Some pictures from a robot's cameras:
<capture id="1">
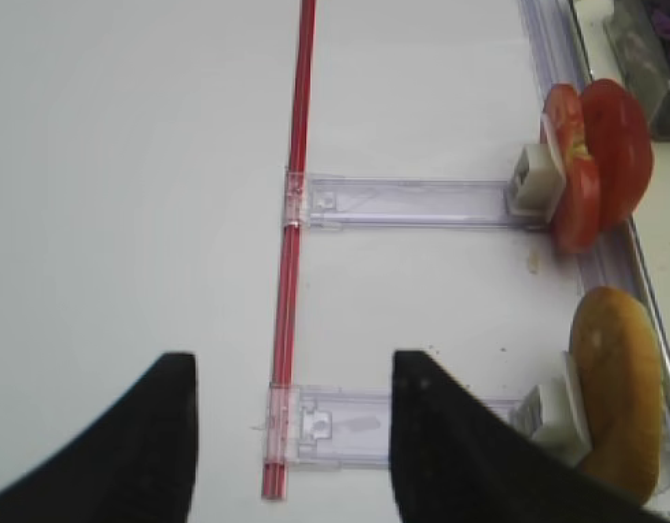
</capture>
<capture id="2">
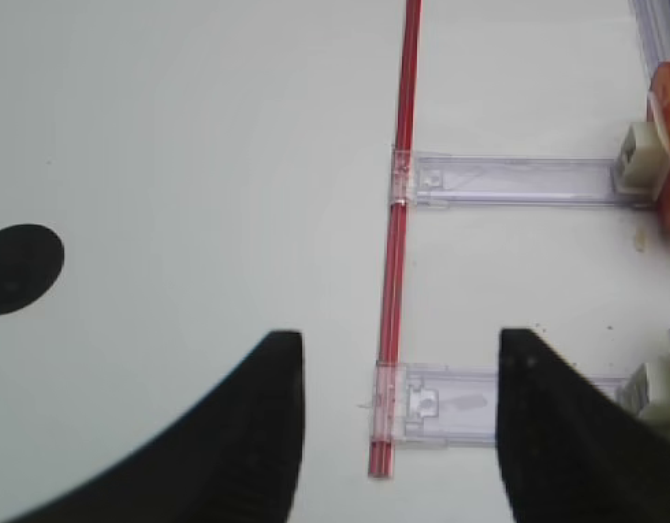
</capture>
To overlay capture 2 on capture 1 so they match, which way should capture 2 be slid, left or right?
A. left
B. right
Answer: A
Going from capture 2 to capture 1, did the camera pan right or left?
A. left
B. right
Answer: B
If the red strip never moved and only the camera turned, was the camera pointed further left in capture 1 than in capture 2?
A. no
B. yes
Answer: A
